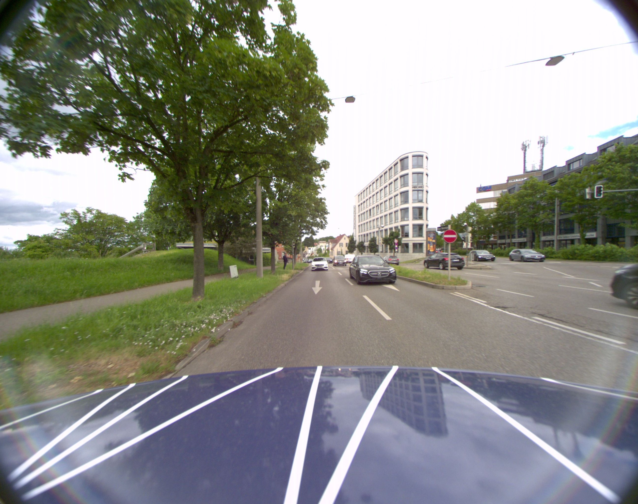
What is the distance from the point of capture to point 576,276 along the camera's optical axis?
13288 mm

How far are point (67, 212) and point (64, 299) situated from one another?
55.6 m

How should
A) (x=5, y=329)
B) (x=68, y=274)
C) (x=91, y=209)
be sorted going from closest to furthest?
(x=5, y=329) → (x=68, y=274) → (x=91, y=209)

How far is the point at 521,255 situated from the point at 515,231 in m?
36.7

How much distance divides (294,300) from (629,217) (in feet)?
131

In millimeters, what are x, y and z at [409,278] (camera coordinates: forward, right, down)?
(12370, 4934, 1319)

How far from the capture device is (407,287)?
418 inches

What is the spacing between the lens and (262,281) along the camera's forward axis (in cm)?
1206

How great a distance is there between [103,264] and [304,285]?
10.4m

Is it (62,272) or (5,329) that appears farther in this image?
(62,272)

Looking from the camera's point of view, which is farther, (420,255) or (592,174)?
(420,255)

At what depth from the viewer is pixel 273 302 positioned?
26.4ft

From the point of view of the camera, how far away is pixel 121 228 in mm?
51580

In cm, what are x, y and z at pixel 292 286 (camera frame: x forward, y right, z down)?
(1220, -154, 175)

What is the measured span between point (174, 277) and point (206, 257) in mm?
10752

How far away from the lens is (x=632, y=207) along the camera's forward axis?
26.8m

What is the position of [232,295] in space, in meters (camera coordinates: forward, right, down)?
(8.22, -3.21, 1.52)

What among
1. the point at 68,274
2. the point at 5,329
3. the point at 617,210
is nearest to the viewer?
the point at 5,329

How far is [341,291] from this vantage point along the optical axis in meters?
10.3

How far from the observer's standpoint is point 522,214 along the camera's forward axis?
46.4 m

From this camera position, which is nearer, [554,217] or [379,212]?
[554,217]

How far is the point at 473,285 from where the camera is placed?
10632mm

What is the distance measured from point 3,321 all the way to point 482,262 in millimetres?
36548
